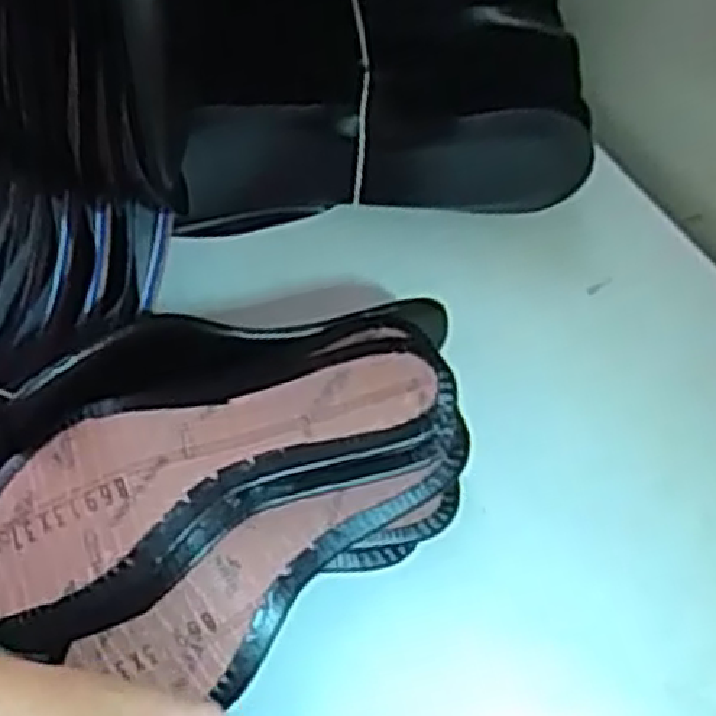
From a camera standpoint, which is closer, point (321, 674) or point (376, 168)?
point (321, 674)

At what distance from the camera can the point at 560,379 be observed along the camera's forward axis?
0.586 meters

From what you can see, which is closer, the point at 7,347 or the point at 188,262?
the point at 7,347

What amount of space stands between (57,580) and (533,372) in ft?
0.940

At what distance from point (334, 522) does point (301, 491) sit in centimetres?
2.4

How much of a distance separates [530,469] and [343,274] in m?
0.145

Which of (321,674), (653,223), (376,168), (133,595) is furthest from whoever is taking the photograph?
(653,223)

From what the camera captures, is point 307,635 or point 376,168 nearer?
point 307,635

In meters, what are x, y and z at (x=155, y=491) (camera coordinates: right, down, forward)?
(-0.084, 0.055, 0.428)

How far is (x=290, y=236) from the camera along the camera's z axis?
60.0 cm

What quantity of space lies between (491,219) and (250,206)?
0.134 m

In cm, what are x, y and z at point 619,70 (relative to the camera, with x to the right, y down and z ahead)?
(14.3, -16.0, 61.9)

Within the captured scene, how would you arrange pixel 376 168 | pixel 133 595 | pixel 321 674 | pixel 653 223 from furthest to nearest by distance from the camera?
pixel 653 223
pixel 376 168
pixel 321 674
pixel 133 595

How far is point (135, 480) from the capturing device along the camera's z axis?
42.9cm

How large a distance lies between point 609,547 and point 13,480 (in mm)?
300

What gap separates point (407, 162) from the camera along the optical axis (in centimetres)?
56.7

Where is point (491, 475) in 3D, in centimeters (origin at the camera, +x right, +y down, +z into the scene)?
(6.7, 6.1, 55.8)

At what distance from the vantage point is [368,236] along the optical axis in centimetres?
59.9

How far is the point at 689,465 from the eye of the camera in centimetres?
57.7

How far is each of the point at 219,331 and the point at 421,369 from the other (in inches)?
3.75

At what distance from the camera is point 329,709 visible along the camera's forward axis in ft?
1.651

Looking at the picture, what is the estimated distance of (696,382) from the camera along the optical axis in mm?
601

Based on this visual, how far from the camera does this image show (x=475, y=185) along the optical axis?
22.94 inches
